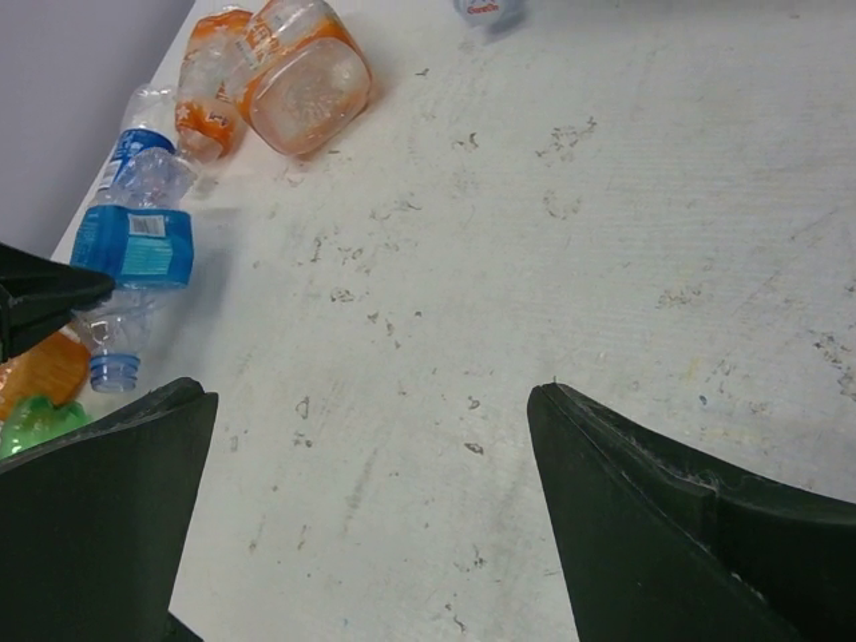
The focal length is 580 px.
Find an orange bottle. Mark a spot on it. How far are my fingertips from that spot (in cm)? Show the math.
Where the fingertips would meet: pixel (369, 391), depth: about 14.9 cm
Orange bottle: pixel (300, 79), depth: about 42.8 cm
Ahead = object depth - fingertip depth = 42.8 - 14.9 = 27.9 cm
Right of the fingertips: about -5.7 cm
Down from the fingertips: about -19.6 cm
Straight-line distance = sqrt(ahead^2 + right^2 + down^2) = sqrt(27.9^2 + (-5.7)^2 + (-19.6)^2) = 34.6 cm
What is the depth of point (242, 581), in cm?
33.9
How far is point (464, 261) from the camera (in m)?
0.35
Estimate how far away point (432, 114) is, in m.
0.42
